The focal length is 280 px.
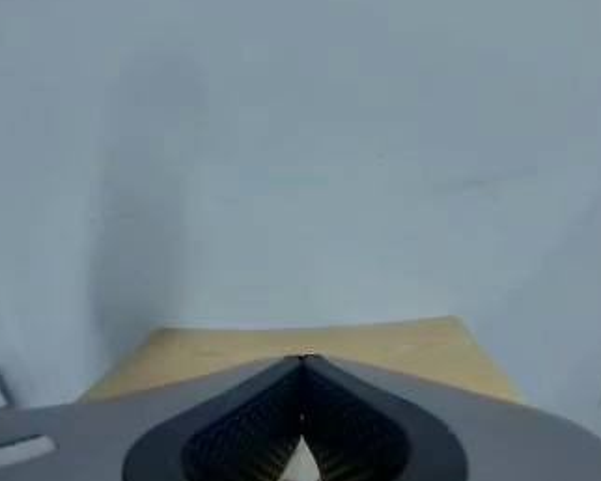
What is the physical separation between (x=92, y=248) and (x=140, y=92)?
0.358 m

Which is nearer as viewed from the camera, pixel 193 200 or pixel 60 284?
pixel 193 200

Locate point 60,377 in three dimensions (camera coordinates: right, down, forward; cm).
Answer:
(-73.5, 43.5, 67.3)

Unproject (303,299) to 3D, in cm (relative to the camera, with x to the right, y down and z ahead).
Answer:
(0.5, 10.7, 50.8)

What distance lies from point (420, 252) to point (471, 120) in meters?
0.239

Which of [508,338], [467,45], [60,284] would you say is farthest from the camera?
[60,284]

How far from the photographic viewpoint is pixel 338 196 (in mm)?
459

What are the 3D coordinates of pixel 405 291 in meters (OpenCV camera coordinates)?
(0.184, 0.091, 0.474)

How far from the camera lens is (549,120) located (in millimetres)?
370

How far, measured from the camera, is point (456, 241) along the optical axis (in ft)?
1.455

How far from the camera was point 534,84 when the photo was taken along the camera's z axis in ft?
1.184

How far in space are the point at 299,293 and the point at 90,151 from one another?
0.532 meters

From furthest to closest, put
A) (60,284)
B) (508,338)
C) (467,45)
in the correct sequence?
(60,284)
(508,338)
(467,45)

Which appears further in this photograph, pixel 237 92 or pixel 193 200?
pixel 193 200

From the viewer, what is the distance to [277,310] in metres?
0.520

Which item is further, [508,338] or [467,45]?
[508,338]

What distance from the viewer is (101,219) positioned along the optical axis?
53.4 centimetres

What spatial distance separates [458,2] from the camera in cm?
34.9

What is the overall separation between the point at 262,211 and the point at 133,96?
13.93 inches

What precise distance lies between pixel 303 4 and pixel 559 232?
0.616 meters

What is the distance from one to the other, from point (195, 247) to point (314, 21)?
46.1 centimetres

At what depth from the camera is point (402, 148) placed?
1.396 ft

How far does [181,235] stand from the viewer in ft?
1.697
